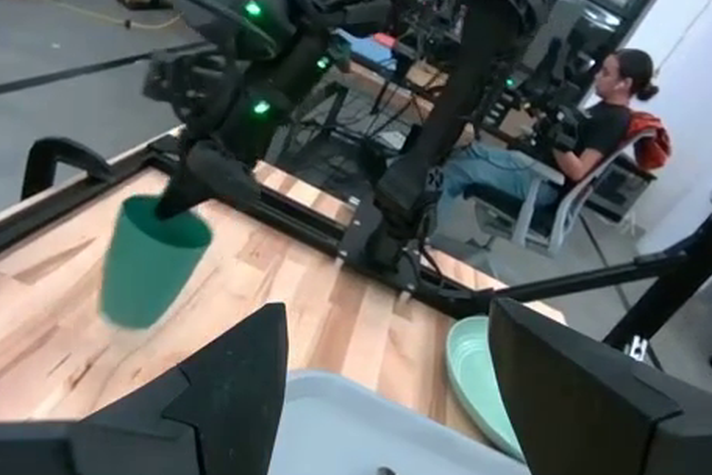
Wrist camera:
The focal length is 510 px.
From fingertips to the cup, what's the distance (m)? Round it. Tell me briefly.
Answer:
I estimate 0.35 meters.
